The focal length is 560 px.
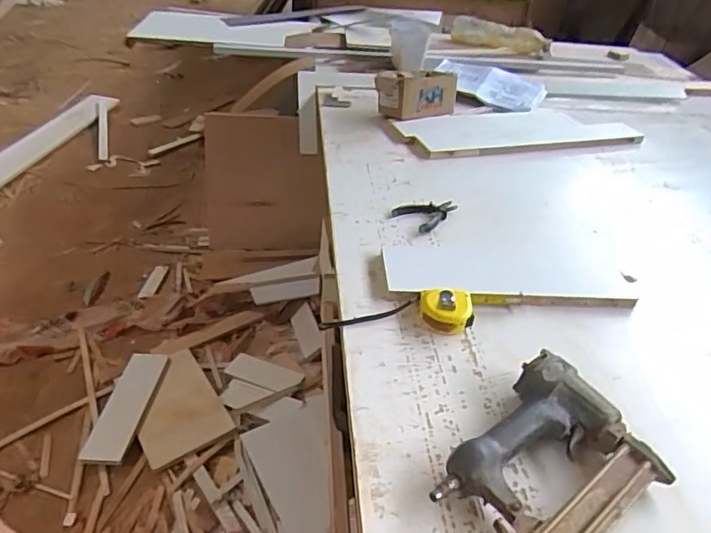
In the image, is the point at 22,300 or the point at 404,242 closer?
the point at 404,242

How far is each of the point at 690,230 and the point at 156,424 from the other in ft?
4.319

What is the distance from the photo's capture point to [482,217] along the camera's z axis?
94.9 cm

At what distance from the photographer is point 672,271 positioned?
0.873 m

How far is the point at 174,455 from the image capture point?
4.679ft

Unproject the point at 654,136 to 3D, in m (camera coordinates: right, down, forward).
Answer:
(0.729, -0.317, 1.355)

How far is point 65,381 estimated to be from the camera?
1.593 m

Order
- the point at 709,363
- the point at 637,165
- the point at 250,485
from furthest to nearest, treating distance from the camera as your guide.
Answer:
the point at 250,485 → the point at 637,165 → the point at 709,363

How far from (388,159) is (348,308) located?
1.517ft

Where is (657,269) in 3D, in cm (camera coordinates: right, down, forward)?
(47.4, 0.4, 87.4)

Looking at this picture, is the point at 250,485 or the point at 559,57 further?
the point at 559,57

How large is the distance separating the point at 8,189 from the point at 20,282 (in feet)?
2.209

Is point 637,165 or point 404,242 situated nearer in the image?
point 404,242

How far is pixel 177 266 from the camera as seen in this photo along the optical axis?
2083 mm

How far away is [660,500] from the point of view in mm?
532

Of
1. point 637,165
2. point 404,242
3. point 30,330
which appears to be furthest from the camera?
point 30,330

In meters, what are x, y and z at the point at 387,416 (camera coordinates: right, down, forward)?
(0.034, 0.161, 0.597)

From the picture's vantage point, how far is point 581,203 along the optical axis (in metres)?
1.026

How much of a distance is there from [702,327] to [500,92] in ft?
2.886

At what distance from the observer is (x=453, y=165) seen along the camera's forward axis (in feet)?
3.615

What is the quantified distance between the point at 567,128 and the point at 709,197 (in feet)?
1.131

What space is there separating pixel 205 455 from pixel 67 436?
38.2 centimetres

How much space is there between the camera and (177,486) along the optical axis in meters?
1.341
